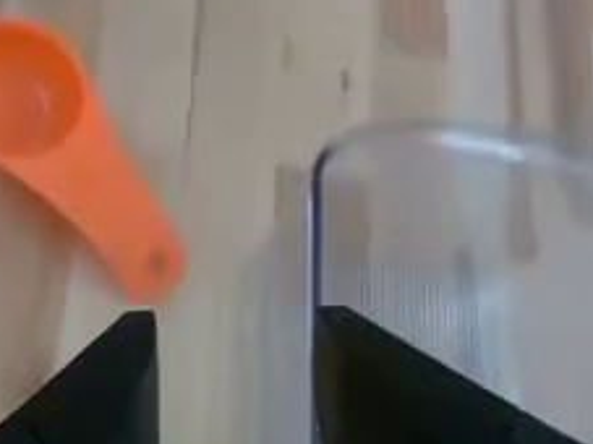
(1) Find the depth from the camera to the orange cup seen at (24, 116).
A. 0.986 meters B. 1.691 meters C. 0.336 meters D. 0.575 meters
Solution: C
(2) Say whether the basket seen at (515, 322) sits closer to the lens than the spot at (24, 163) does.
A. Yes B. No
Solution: B
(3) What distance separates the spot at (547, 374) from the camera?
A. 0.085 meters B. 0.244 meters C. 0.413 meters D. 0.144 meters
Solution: C
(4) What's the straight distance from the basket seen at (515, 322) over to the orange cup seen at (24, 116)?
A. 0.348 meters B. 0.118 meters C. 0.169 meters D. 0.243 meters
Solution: D
